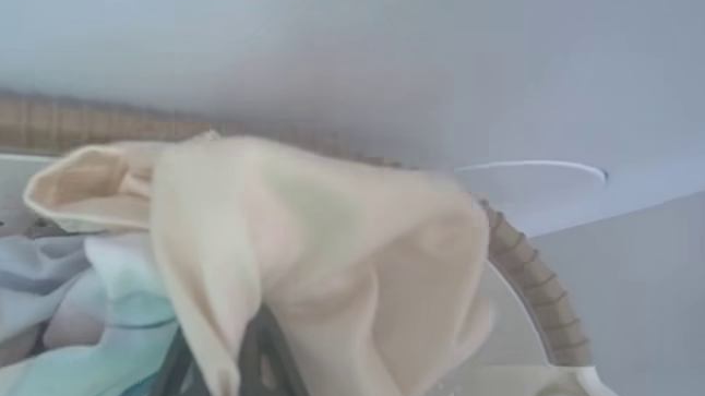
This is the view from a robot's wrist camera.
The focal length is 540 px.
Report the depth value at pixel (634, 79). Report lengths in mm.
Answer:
169
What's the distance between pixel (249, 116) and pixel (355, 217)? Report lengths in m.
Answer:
0.06
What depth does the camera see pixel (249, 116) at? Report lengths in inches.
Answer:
6
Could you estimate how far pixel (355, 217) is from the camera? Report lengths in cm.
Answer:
11
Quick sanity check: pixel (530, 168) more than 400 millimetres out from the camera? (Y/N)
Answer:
N.
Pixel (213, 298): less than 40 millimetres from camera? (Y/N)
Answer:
N.
